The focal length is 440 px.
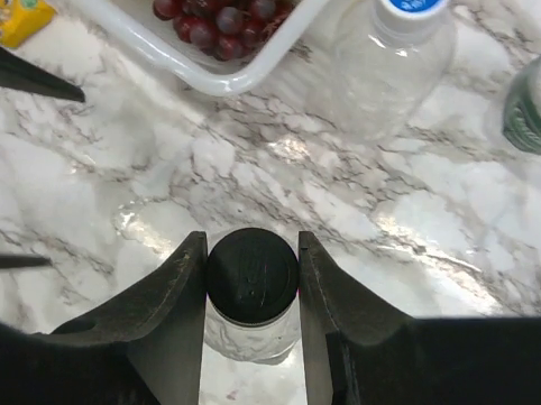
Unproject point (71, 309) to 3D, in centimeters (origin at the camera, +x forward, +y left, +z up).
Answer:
(41.0, 18.4, -9.8)

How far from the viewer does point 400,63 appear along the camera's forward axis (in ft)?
0.684

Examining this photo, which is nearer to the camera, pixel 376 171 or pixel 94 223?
pixel 376 171

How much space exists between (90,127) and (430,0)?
33.7cm

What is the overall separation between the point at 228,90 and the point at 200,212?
14.1cm

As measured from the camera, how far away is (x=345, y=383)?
62mm

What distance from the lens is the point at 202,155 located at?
39.7 cm

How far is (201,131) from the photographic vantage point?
15.66 inches

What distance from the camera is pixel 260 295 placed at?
0.431 ft

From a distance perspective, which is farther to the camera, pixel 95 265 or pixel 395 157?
pixel 95 265

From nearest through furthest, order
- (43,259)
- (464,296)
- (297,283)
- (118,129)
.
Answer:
(297,283)
(43,259)
(464,296)
(118,129)

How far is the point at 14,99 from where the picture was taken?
1.387 feet

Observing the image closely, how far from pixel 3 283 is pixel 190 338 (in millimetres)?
388

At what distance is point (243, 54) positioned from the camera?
35.0 cm

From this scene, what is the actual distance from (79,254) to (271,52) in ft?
0.862

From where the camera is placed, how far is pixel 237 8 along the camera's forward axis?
0.332 metres

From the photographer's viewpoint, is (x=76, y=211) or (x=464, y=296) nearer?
(x=464, y=296)

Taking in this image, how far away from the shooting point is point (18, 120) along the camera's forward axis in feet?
1.383

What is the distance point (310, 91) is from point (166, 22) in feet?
0.478

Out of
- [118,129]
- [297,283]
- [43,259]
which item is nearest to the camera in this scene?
[297,283]

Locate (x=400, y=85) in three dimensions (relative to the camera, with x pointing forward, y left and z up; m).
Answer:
(0.221, -0.066, 0.059)

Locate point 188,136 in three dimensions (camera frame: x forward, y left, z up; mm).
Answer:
(399, 75, 60)

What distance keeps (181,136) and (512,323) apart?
0.385 metres
